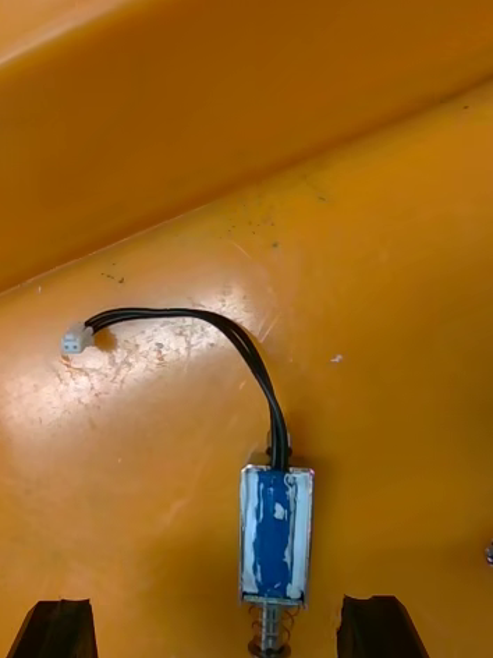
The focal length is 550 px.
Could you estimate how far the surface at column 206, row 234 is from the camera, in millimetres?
roughly 131mm
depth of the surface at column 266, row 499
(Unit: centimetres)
roughly 11.4cm
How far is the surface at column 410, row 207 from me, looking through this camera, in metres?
roughly 0.126m
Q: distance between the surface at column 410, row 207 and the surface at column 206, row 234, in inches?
roughly 1.8in
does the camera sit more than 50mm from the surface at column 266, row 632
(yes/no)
yes
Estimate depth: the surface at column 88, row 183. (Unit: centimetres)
roughly 10.4cm
